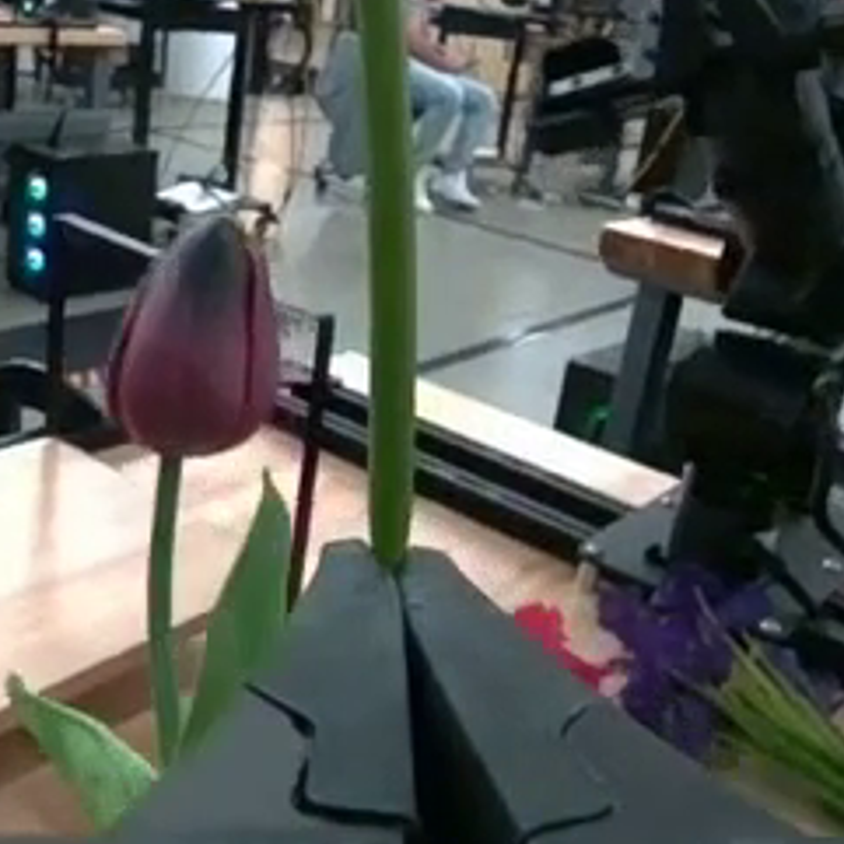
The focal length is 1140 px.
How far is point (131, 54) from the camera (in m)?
4.36
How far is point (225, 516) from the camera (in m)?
0.72
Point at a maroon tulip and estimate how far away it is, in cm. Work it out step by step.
Pixel: (194, 365)
Endpoints: (192, 225), (192, 457)
Span in pixels = 457 - 225 = 232 px
Actual span: about 4.5 cm
Depth = focal length * actual span / span in pixels = 1140 * 4.5 / 232 = 22.1 cm
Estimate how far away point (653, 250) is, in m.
1.71
